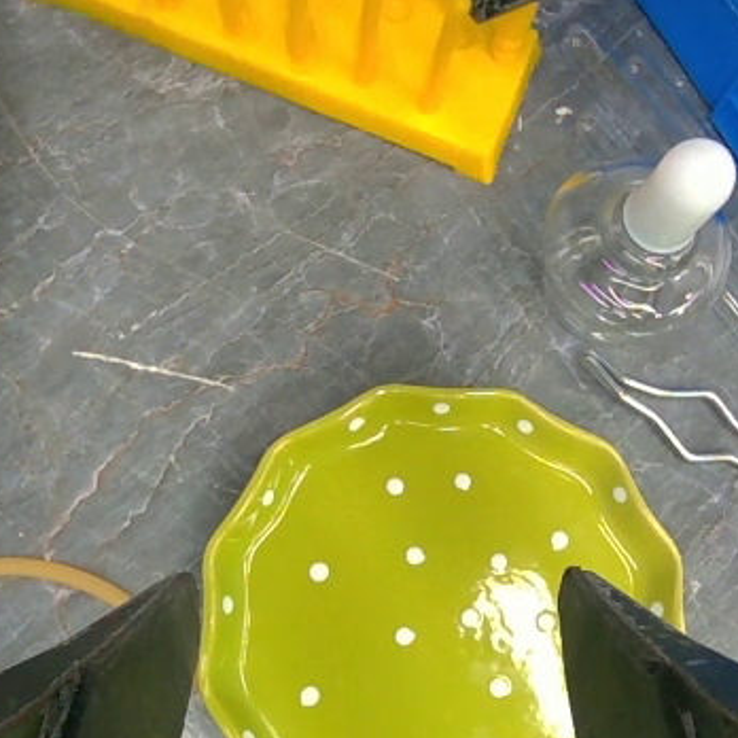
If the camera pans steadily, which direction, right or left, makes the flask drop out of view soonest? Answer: left
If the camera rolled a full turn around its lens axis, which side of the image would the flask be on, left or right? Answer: right
